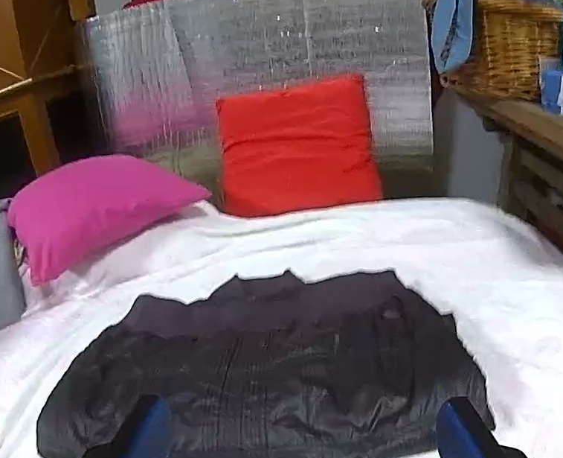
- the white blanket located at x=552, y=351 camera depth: 21in
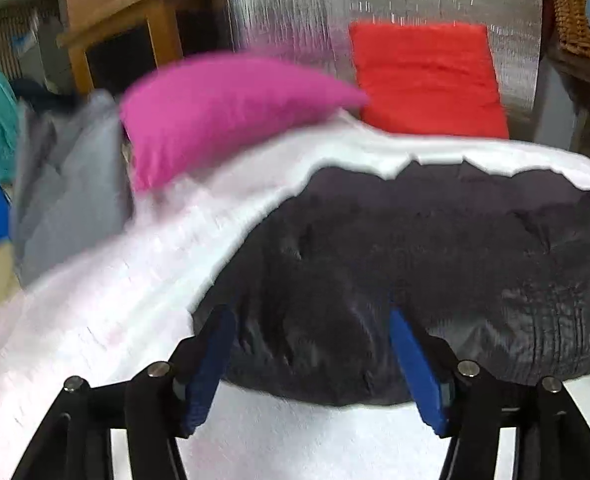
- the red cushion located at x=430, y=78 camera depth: 24in
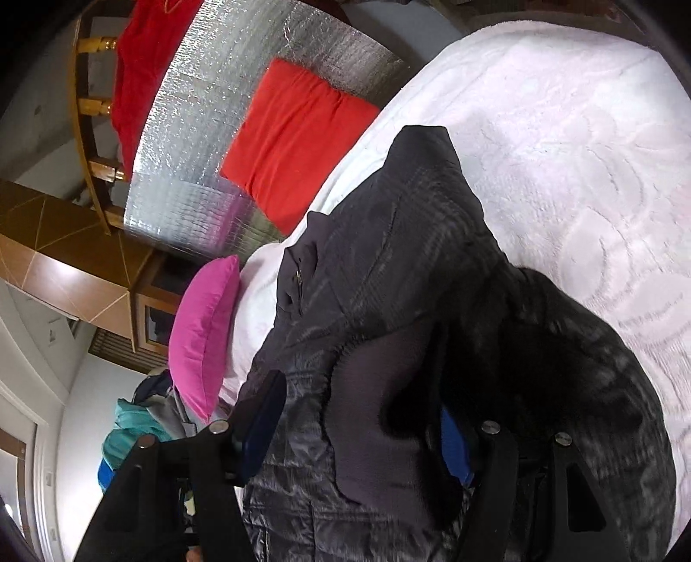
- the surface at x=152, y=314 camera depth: 33in
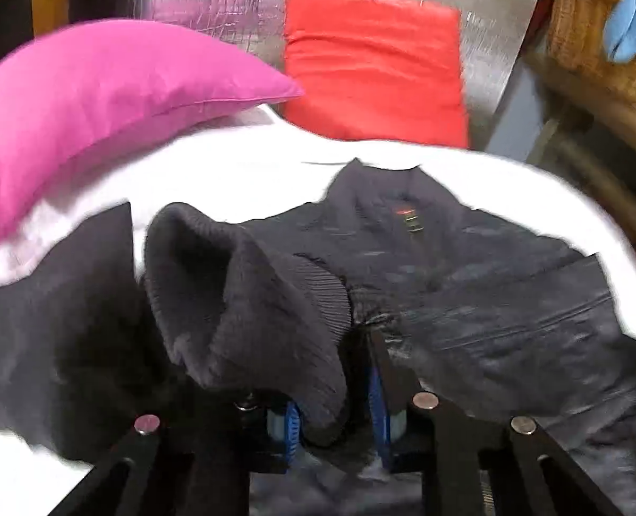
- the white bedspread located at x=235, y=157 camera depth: 15in
